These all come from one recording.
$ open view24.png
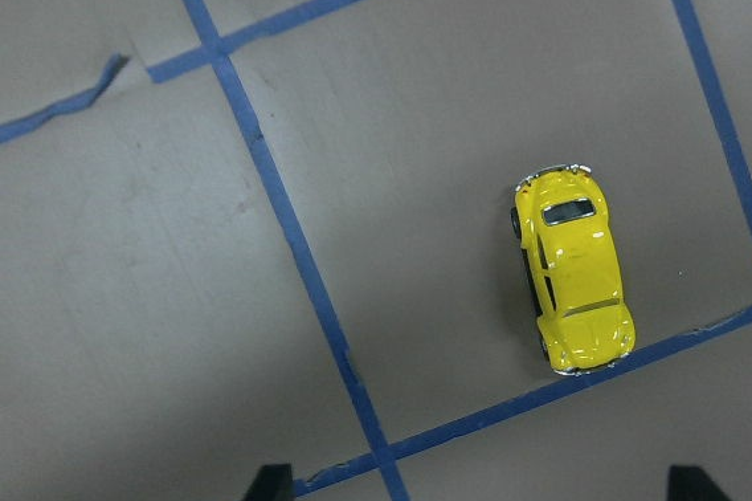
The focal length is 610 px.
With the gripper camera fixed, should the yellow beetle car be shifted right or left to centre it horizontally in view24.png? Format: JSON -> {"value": "left"}
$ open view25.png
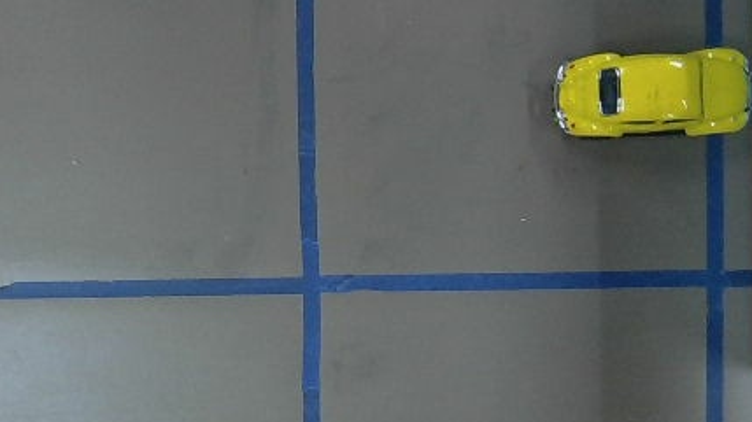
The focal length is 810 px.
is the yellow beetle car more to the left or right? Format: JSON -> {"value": "right"}
